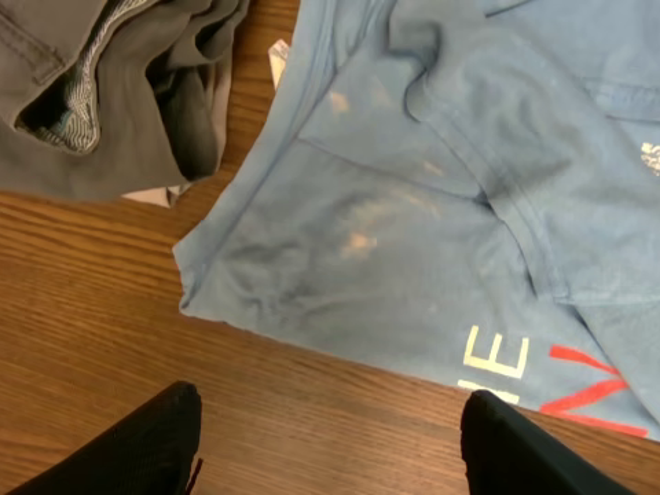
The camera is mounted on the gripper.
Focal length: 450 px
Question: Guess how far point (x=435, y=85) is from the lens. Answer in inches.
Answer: 8.8 in

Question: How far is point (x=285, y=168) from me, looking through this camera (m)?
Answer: 0.244 m

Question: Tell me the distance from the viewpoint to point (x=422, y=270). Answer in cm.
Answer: 24.2 cm

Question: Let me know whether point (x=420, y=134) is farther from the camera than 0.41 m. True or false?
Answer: False

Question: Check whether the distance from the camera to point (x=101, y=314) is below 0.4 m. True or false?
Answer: True

